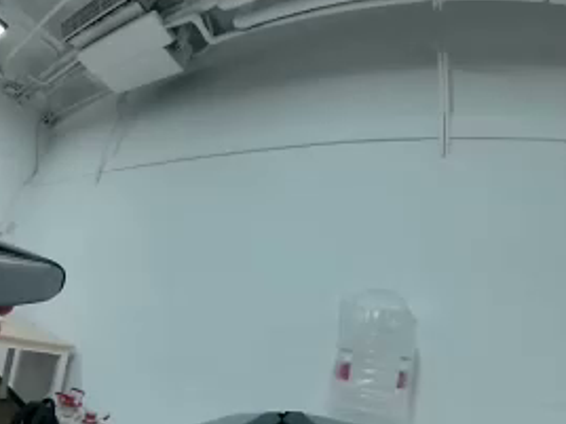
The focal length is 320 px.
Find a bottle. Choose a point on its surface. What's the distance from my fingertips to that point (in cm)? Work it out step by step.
Where the fingertips would meet: pixel (266, 409), depth ≈ 10.7 cm
Bottle: pixel (376, 330), depth ≈ 92.6 cm
Forward = object depth - fingertip depth = 92.6 - 10.7 = 81.9 cm
Right of the fingertips ≈ 27.8 cm
Down from the fingertips ≈ 16.1 cm
Distance = √(forward² + right² + down²) = √(81.9² + 27.8² + 16.1²) = 88.0 cm
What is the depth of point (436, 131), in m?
1.320
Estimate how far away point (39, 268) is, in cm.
15.8
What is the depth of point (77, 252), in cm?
218.0
